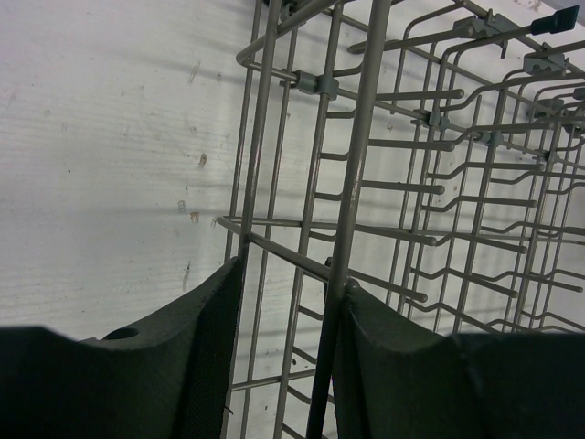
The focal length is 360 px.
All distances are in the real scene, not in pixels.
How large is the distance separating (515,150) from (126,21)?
370 millimetres

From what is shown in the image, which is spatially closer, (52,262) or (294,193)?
(52,262)

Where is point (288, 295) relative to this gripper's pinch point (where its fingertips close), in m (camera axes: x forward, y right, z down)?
(0.111, 0.001, 0.029)

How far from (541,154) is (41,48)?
445mm

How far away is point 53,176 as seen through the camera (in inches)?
7.25

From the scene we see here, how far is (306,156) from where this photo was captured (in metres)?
0.250

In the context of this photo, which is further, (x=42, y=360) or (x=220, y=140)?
(x=220, y=140)

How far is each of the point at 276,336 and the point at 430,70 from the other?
0.818 ft

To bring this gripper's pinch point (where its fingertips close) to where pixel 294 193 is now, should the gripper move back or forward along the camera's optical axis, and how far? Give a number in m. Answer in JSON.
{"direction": "forward", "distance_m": 0.102}

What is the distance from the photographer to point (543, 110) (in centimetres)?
37.9

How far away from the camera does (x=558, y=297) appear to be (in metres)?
0.442

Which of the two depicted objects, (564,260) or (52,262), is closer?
(52,262)

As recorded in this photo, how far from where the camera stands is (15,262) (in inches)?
7.14

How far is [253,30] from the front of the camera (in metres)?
0.222

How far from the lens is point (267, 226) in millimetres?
244

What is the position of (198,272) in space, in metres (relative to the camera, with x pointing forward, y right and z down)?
(0.226, -0.063, 0.032)

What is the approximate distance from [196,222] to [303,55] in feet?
0.438

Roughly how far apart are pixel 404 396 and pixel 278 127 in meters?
0.209

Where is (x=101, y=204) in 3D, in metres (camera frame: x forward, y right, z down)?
(0.196, -0.110, -0.010)

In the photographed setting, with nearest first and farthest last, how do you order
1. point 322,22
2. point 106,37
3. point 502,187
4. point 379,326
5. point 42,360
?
point 42,360 < point 379,326 < point 106,37 < point 322,22 < point 502,187

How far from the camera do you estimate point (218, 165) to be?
223 mm

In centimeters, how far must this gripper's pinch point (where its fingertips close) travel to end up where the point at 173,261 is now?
9.8

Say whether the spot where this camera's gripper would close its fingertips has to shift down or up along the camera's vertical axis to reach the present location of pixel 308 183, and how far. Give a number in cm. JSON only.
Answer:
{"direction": "up", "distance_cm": 5.1}

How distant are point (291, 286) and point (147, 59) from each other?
0.558 feet

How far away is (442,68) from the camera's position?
302 mm

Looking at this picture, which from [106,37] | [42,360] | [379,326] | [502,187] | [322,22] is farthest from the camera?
[502,187]

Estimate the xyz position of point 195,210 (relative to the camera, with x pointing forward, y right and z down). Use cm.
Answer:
(22.0, -6.4, -0.7)
